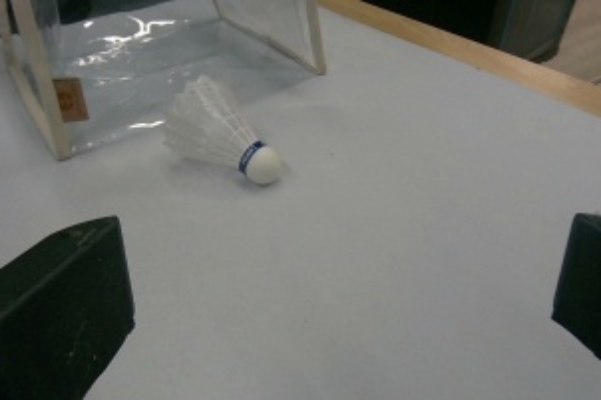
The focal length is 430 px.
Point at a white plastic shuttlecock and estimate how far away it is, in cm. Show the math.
Pixel: (211, 134)
Edge pixels: (174, 98), (277, 176)
Size in pixels = √((277 − 174)² + (176 − 98)²) = 129 px
Physical size ≈ 8.9 cm
Distance = focal length × physical size ÷ size in pixels = 430 × 8.9 ÷ 129 = 29.7 cm
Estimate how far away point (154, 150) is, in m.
0.336
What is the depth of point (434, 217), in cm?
27.4
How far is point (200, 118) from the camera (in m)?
0.290
